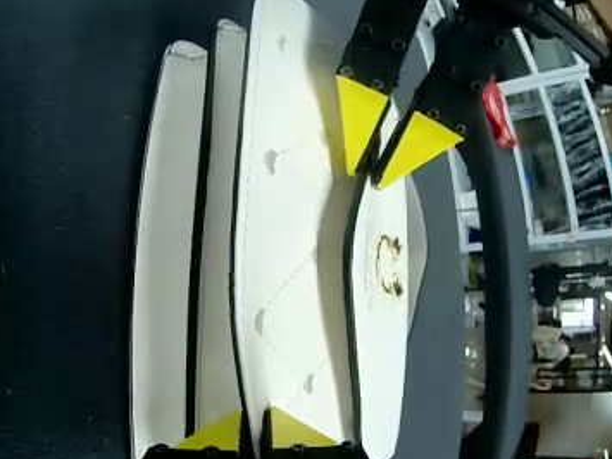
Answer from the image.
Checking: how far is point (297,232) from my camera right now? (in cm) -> 11.5 centimeters
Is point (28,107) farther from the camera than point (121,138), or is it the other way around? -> Point (121,138)
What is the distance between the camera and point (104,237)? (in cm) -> 11.8 centimeters
